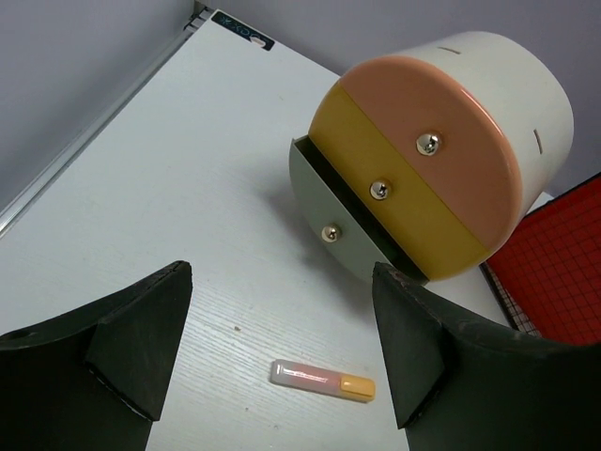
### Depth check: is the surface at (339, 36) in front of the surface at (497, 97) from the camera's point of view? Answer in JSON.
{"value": false}

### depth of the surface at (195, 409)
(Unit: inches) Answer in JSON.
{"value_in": 13.7}

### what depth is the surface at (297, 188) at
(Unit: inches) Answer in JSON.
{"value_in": 17.5}

